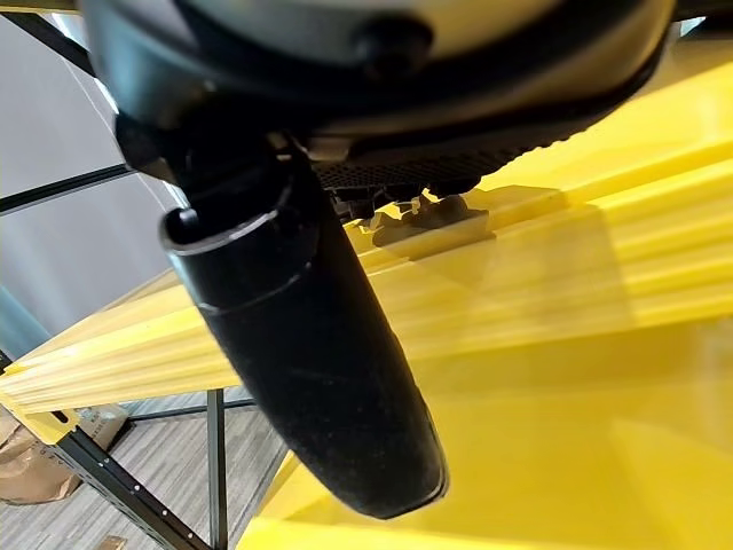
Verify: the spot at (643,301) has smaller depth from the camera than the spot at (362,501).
No.
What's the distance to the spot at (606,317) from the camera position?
About 4.6 inches.
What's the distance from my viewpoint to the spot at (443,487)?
About 3.1 inches.
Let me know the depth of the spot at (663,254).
About 4.0 inches.
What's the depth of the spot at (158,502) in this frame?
About 19.4 inches.
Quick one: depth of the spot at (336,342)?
About 2.4 inches.
